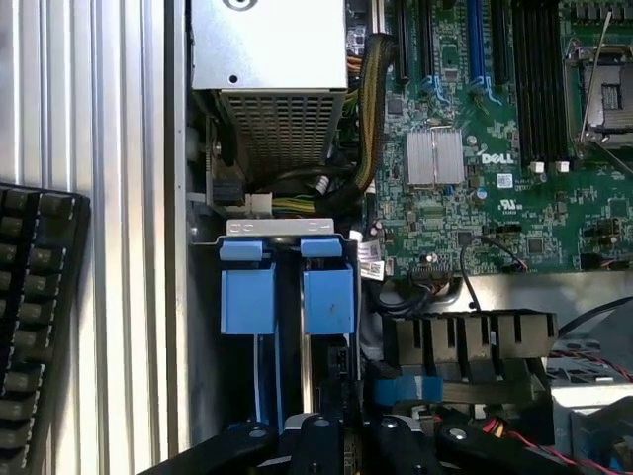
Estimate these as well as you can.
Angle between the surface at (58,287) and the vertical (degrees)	13
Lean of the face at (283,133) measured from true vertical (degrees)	0
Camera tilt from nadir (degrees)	4
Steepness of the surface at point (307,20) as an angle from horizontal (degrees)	1
